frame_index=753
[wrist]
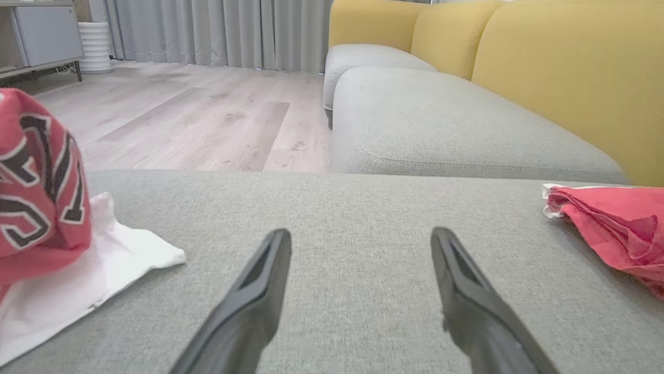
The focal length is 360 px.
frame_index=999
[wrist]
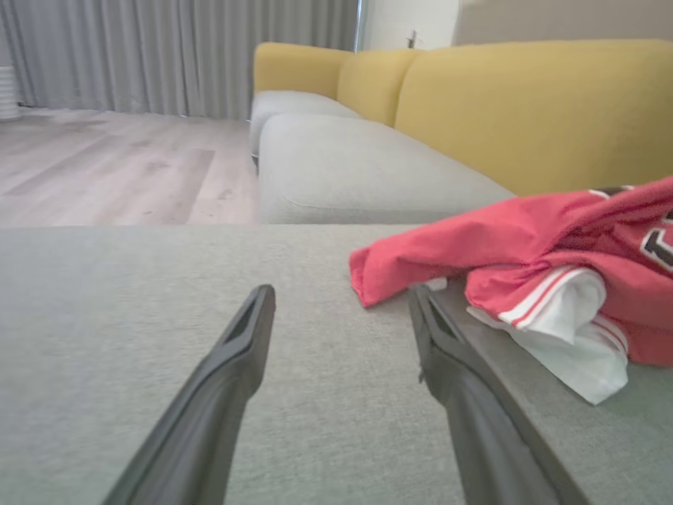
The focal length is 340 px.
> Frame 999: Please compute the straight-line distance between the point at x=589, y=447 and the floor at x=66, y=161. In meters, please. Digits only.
2.25
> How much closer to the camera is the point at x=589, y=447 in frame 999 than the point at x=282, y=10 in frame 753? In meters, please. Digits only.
3.24
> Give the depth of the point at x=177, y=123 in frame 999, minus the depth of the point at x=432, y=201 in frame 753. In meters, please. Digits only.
2.53
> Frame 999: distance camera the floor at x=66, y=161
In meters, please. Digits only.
1.74
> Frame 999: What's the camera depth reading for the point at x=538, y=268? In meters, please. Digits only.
0.21
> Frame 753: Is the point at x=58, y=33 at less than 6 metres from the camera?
yes
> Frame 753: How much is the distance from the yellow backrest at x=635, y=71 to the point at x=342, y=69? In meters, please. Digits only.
1.22
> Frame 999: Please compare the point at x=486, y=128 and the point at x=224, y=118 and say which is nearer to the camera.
point at x=486, y=128
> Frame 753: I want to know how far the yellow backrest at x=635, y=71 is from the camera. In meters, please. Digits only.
0.71
